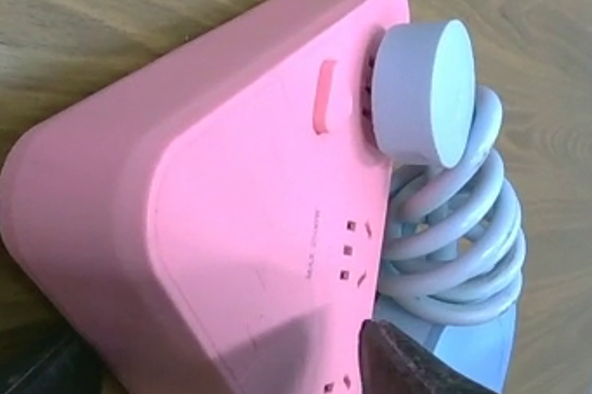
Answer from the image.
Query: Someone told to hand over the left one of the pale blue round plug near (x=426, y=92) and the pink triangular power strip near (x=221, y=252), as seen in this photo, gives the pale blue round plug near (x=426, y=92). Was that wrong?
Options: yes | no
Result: yes
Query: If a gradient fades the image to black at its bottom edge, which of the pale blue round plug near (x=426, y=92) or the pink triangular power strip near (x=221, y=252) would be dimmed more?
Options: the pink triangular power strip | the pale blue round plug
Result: the pink triangular power strip
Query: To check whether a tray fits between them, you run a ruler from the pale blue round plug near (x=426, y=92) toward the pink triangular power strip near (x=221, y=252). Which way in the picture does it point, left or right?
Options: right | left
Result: left
